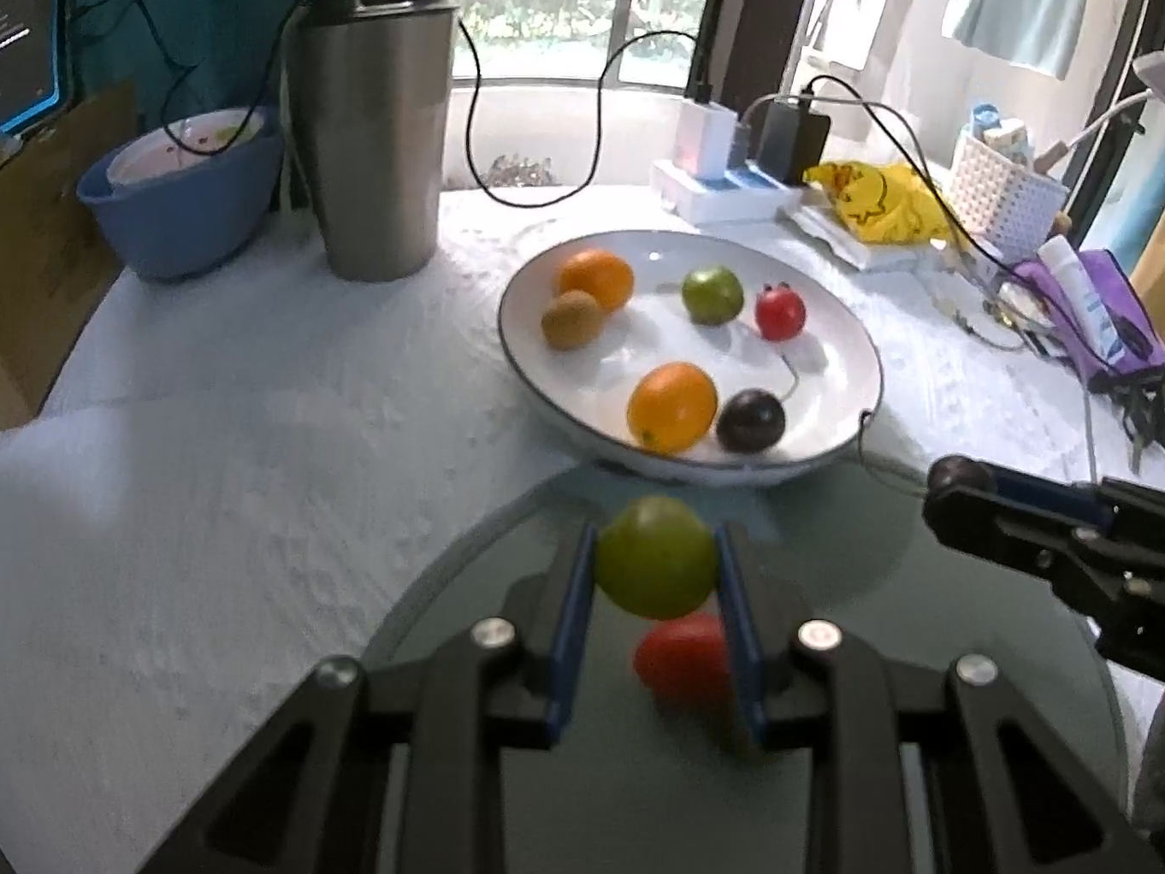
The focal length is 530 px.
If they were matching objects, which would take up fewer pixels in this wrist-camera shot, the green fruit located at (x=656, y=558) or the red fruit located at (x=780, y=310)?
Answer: The red fruit.
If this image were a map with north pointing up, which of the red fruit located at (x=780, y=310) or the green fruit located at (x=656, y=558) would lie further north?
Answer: The red fruit.
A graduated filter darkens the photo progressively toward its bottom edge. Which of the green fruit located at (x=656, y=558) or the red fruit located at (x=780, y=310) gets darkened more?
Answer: The green fruit.
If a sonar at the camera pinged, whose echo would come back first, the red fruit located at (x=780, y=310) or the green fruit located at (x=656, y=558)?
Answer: The green fruit.
